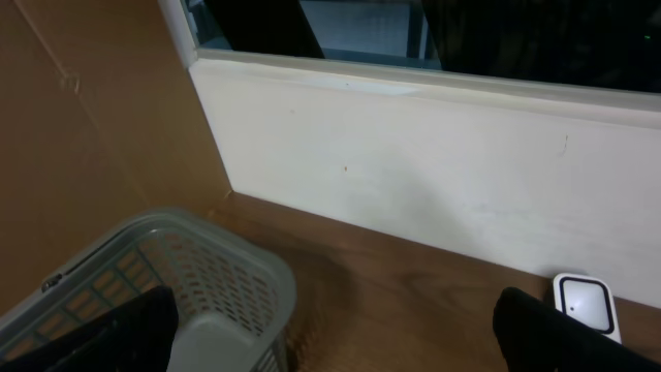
The camera's distance to pixel <85, 78> comes out to 0.523 metres.
The camera's distance to pixel <249, 328> comes out to 0.590 metres.
The camera's distance to pixel <244, 168> comes out to 0.856 metres.
The camera's distance to pixel <357, 155> comes out to 0.672 metres.
The camera's distance to pixel <603, 343> comes out to 0.061 metres.
The camera's distance to pixel <334, 357> comes out to 0.597 metres.
The camera depth at pixel <405, 56> is 0.550 metres.
Measured point to point, pixel <603, 343> and pixel <244, 168> are 0.845 metres apart.
